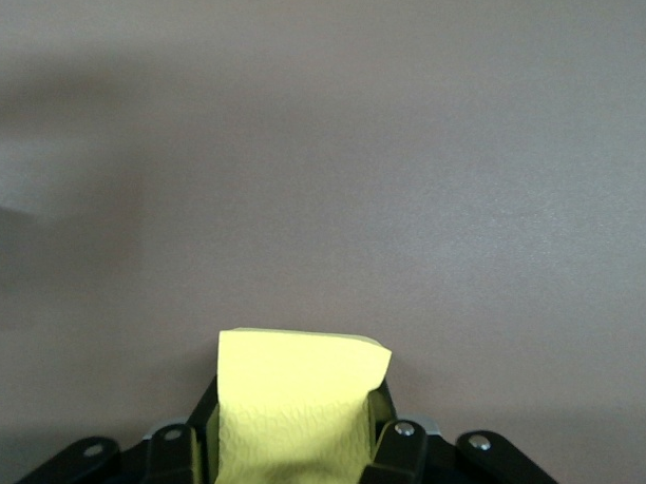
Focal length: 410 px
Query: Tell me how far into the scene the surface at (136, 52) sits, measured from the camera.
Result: I'd say 24.3 centimetres.
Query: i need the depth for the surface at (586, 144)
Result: About 23.5 centimetres from the camera.
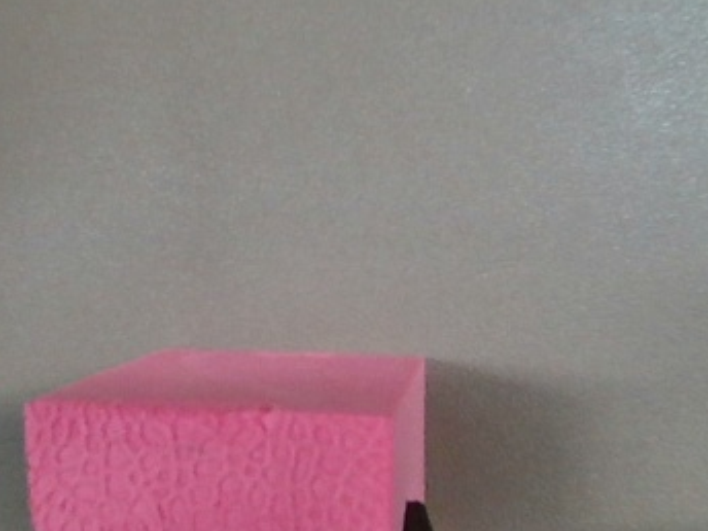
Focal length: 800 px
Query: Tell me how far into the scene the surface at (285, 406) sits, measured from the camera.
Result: I'd say 11.6 centimetres.
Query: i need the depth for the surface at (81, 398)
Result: About 12.2 centimetres from the camera.
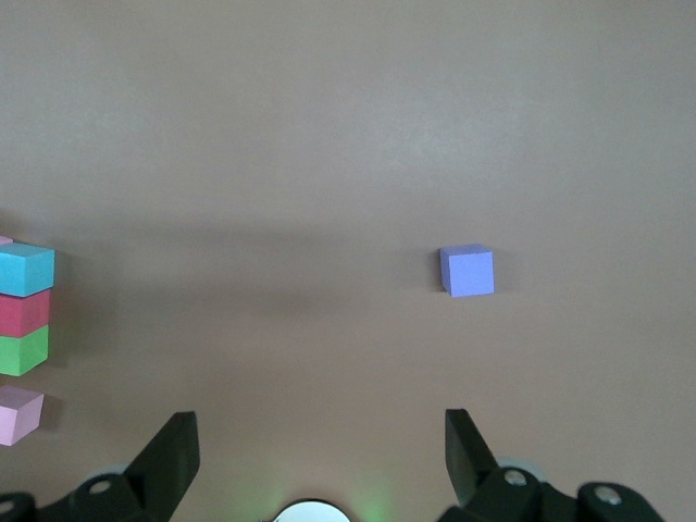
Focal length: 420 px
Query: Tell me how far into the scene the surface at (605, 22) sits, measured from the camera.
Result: I'd say 56.4 centimetres.
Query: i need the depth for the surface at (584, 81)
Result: About 57.9 centimetres from the camera.
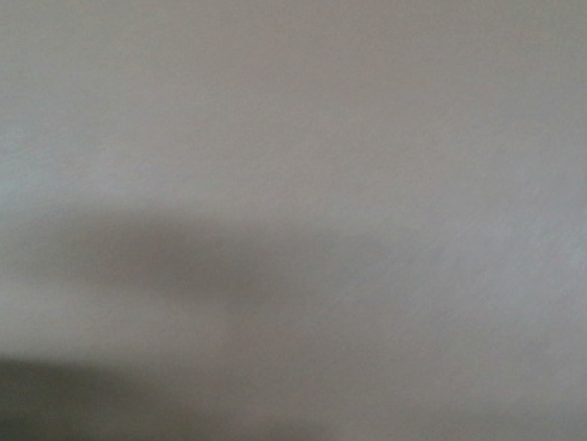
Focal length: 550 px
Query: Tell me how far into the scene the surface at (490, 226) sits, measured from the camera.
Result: I'd say 27.4 centimetres.
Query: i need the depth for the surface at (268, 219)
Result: About 27.8 centimetres from the camera.
